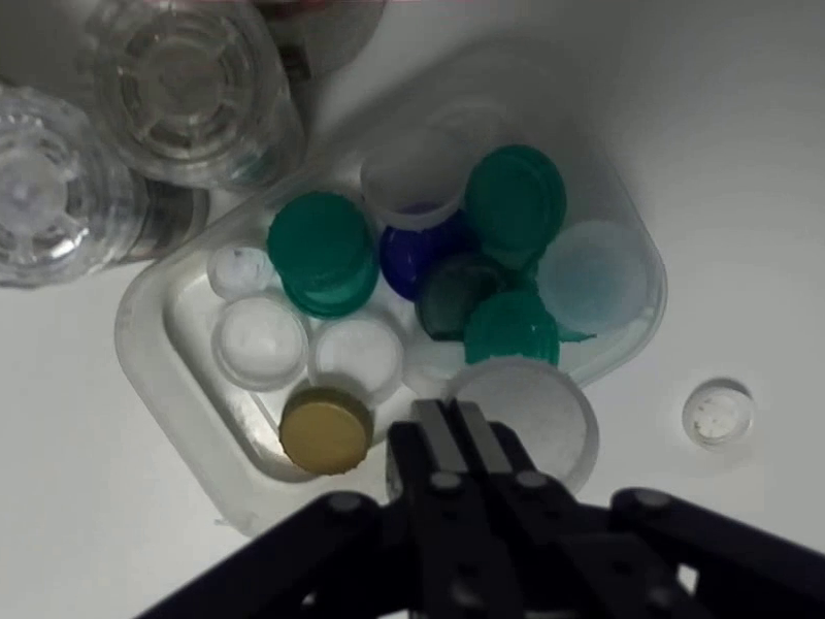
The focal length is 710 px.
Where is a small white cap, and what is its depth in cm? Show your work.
Position in the image: (258, 338)
Opposite edges: (260, 295), (260, 391)
Apparent span = 391 − 295 = 96 px
True span ≈ 4.1 cm
Depth = focal length × true span ÷ apparent span = 710 × 4.1 ÷ 96 = 30.3 cm
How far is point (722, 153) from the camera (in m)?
0.280
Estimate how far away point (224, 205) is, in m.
0.281
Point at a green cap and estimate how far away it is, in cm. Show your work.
Position in the image: (515, 187)
Opposite edges: (482, 244), (549, 159)
Apparent span = √((549 − 482)² + (244 − 159)²) = 108 px
True span ≈ 4.1 cm
Depth = focal length × true span ÷ apparent span = 710 × 4.1 ÷ 108 = 27.0 cm
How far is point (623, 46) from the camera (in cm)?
27.4
